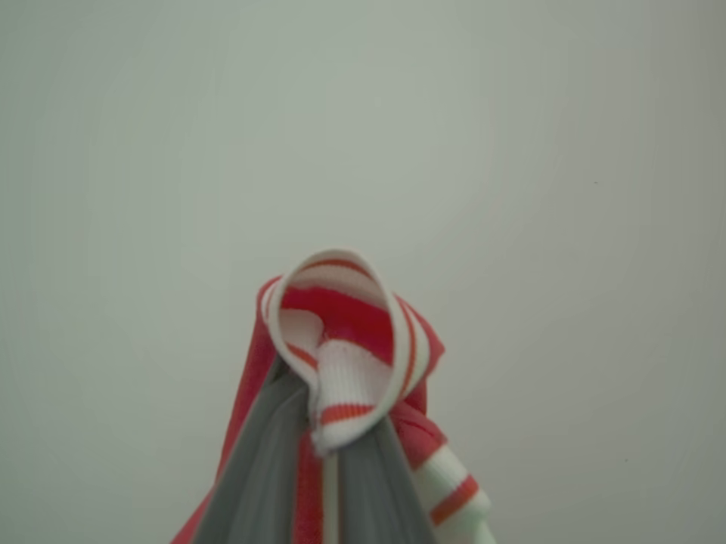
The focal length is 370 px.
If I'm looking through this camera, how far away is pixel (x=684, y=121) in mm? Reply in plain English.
Depth: 522 mm.

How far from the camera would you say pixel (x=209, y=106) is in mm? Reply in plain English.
462 mm or so.

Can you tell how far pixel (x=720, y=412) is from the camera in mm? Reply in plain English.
Around 509 mm.

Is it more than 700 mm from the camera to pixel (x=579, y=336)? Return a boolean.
false

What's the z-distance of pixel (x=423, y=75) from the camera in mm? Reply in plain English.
It's about 492 mm away.

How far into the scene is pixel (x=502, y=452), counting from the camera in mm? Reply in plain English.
Somewhere near 481 mm.

